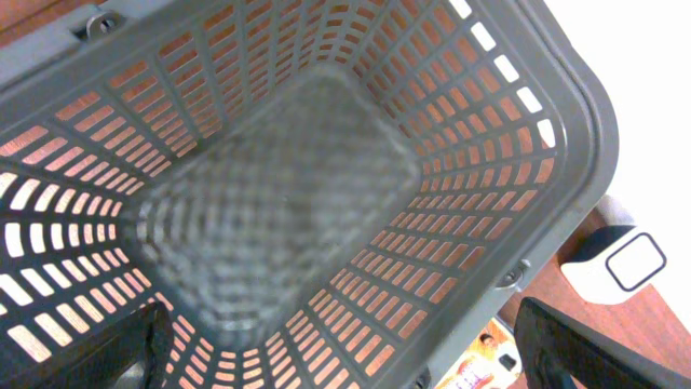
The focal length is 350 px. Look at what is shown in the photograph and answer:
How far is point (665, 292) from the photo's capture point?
2.157 ft

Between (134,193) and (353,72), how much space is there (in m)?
0.31

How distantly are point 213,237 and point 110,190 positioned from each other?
12.1cm

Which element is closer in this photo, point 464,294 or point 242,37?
point 464,294

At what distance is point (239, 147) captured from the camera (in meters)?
0.44

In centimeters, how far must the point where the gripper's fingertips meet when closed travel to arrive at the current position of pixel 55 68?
21.6

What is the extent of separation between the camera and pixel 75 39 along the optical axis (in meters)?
0.19

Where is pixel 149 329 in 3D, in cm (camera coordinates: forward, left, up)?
(8.3, 4.7, -3.2)

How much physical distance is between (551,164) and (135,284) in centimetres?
42.6

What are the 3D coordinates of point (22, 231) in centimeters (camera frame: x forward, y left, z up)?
(25.8, 24.2, -2.7)

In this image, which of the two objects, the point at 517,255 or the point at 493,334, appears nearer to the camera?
the point at 517,255

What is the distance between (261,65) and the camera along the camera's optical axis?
36.2cm

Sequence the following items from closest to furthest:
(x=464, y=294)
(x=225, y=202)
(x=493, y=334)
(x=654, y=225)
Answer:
1. (x=464, y=294)
2. (x=225, y=202)
3. (x=493, y=334)
4. (x=654, y=225)

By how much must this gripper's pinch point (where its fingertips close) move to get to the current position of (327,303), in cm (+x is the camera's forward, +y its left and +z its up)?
(30.2, 2.1, -8.8)

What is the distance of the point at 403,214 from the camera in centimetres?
47.0

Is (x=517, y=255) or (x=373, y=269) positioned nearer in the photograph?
(x=517, y=255)

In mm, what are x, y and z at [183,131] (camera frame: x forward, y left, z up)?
(359, 169, 66)

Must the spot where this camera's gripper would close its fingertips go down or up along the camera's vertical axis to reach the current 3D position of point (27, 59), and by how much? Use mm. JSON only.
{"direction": "up", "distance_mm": 106}

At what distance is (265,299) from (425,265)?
8.54 inches

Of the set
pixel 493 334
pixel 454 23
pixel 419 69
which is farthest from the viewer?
pixel 493 334

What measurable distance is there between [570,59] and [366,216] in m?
0.29

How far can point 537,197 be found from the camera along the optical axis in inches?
11.56

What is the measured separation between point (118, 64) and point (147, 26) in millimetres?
30

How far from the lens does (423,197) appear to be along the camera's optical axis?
0.47m

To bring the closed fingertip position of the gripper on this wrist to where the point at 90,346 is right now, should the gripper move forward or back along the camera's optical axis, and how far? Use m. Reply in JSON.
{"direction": "back", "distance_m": 0.027}

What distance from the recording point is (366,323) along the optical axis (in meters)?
0.30

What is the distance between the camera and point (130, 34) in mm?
209
